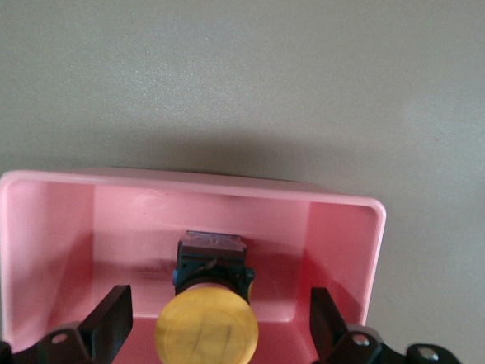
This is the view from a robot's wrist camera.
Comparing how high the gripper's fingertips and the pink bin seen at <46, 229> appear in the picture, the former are lower.
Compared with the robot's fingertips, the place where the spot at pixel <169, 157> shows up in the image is higher.
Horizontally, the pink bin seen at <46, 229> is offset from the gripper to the left.
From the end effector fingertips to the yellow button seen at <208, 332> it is 1.9in.
